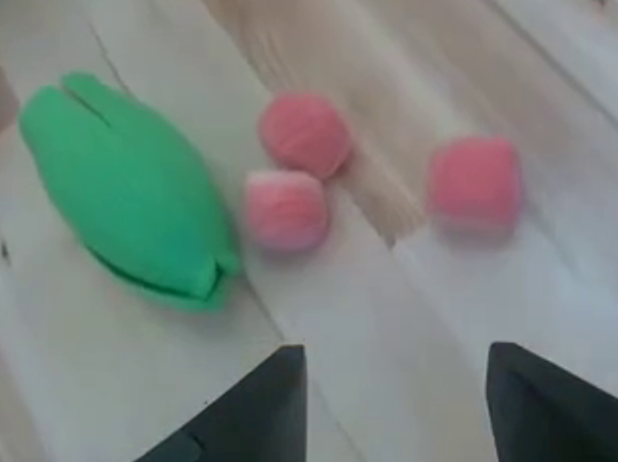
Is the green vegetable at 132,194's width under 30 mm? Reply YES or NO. NO
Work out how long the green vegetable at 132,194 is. About 88 mm, I think.
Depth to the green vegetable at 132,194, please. Depth: 195 mm.
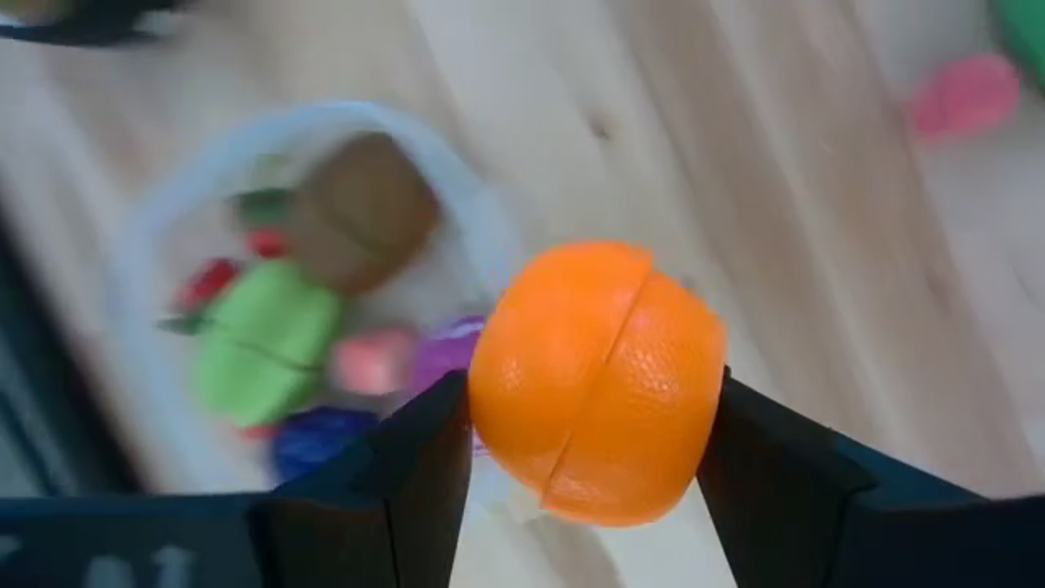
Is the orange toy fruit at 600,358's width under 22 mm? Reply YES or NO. NO
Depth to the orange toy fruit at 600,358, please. Depth: 85 mm.
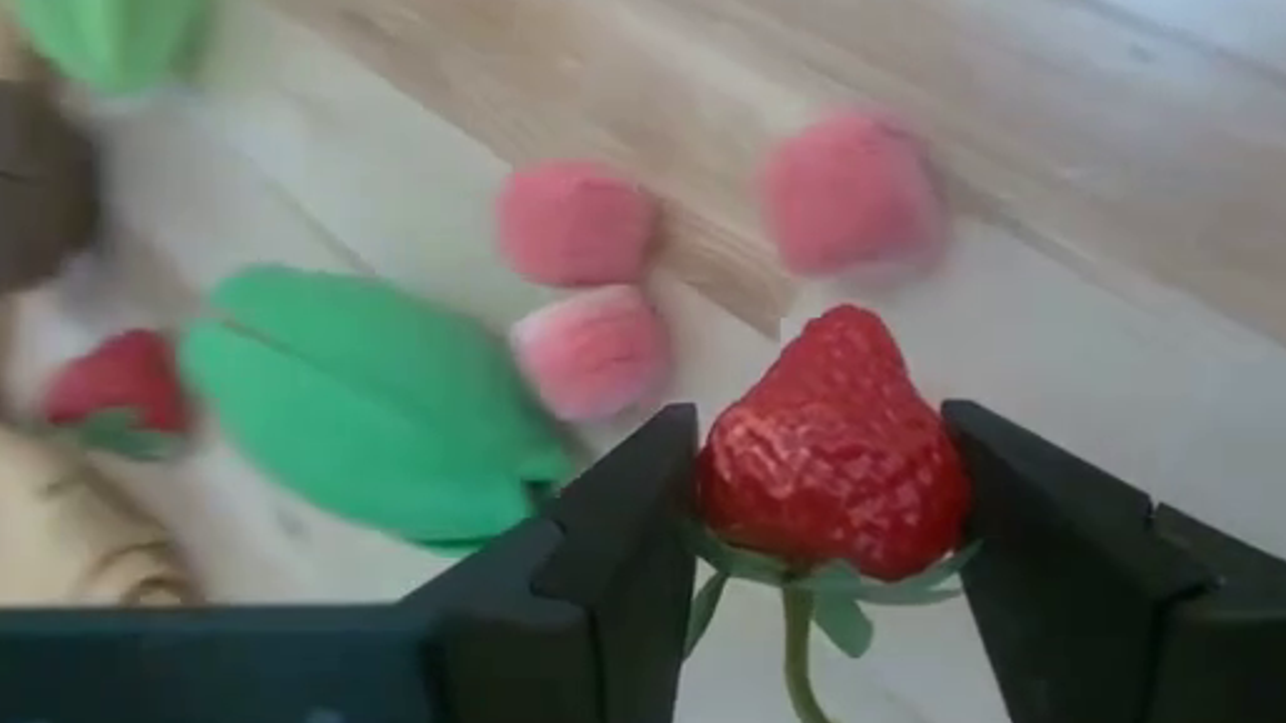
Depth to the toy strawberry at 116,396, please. Depth: 225 mm.
